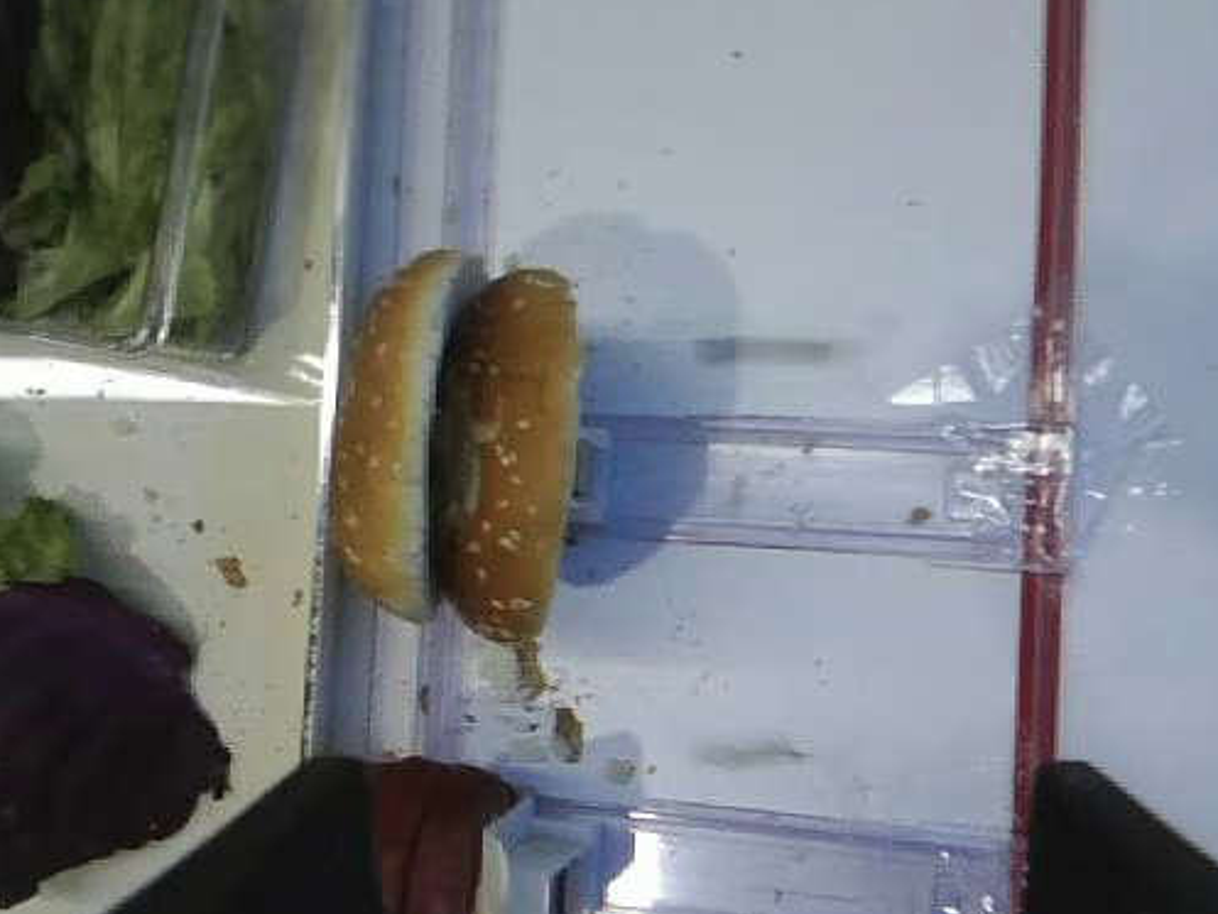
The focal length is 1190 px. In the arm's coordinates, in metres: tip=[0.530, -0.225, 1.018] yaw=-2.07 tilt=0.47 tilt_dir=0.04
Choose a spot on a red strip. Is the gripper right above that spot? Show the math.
Red strip: at (1057, 209)
Going straight down, the gripper lands at: (887, 661)
Error right in the image ~ 0.043 m
Error up in the image ~ 0.120 m
Image right, in the arm's axes = (cos(yaw), sin(yaw)) = (cos(-2.07), sin(-2.07)) = (-0.479, -0.878)
Image up, in the arm's axes = (-sin(yaw), cos(yaw)) = (0.878, -0.479)
Move = error right * image right + error up * image up = 0.043 * (-0.479, -0.878) + 0.120 * (0.878, -0.479) = (0.085, -0.095) m
New position = tip + move = (0.530, -0.225) + (0.085, -0.095) = (0.615, -0.320) m
Length of the move = sqrt(0.085**2 + (-0.095)**2) = 0.127 m
Lined up (within 0.02 m)? 0.127 >= 0.02, so no
